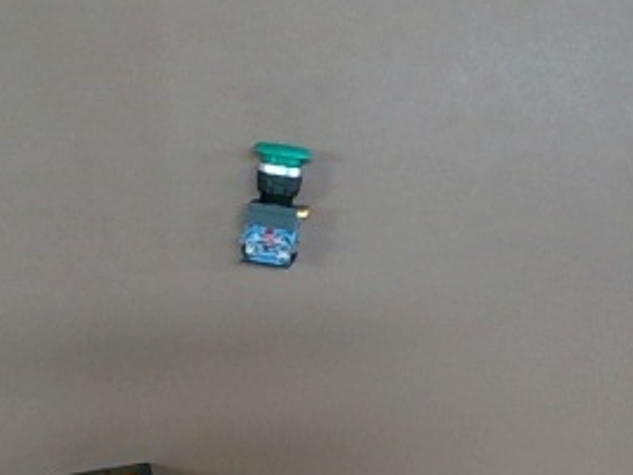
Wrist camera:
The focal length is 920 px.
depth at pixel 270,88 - 0.62 m
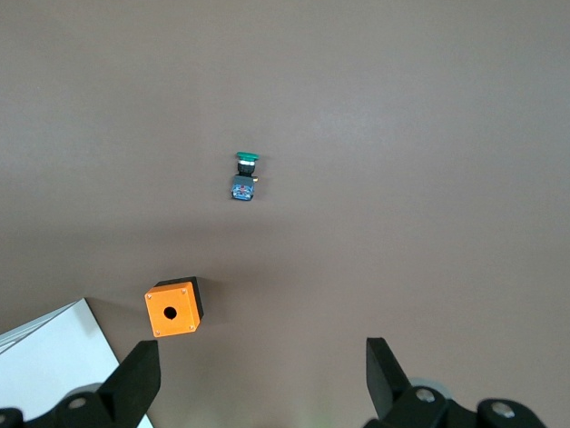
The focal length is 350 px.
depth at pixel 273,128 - 0.60 m
